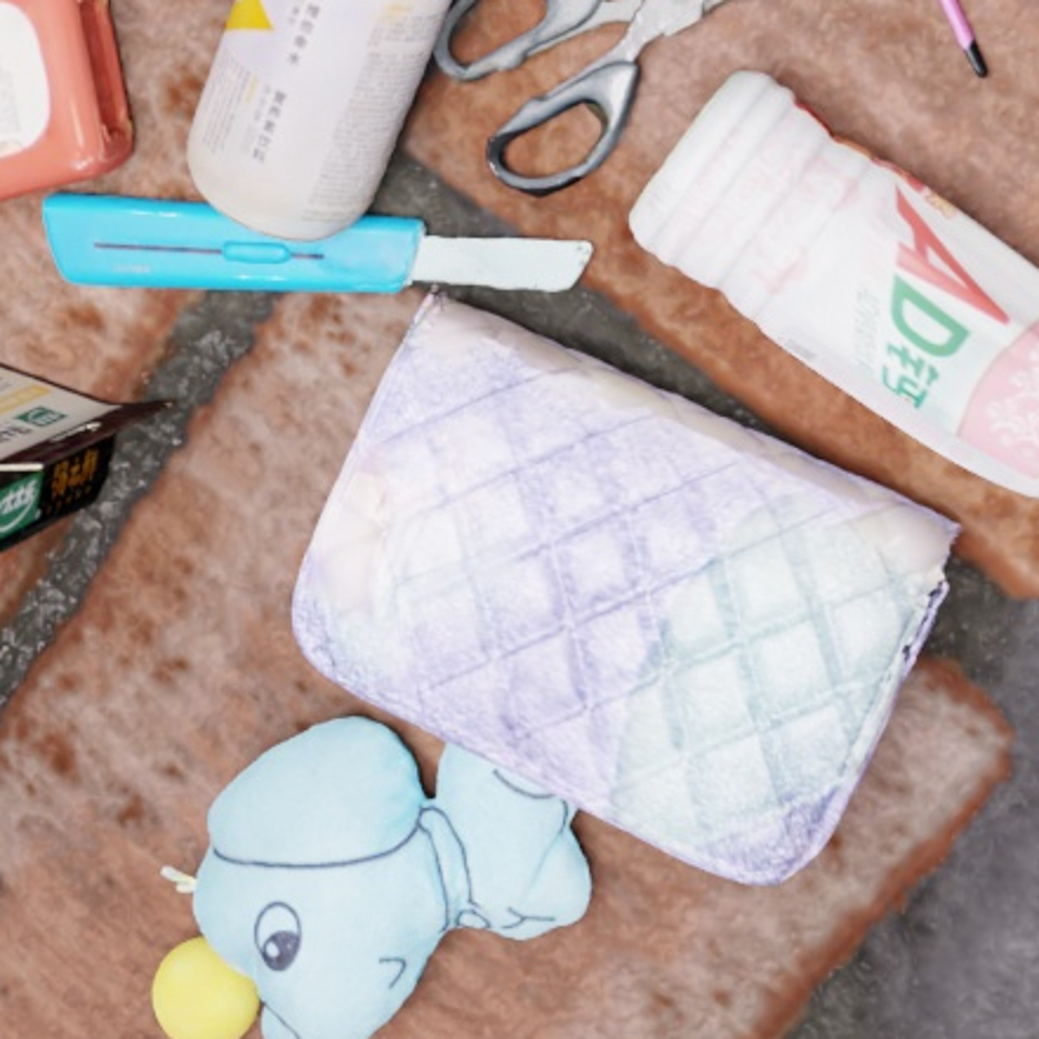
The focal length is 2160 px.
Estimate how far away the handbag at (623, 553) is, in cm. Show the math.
Edges: (339, 468), (891, 714)
Real size ~ 20.0 cm
Apparent size = sqrt((891 - 339)**2 + (714 - 468)**2) = 604 px
Depth = focal length * real size / apparent size = 2160 * 20.0 / 604 = 71.5 cm
